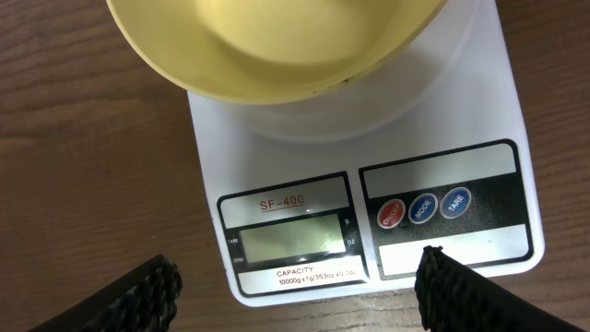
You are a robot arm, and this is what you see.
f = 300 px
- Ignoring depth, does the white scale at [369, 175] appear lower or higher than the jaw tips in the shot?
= higher
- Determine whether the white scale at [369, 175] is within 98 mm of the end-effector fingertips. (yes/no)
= yes
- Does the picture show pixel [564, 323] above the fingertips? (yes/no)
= no
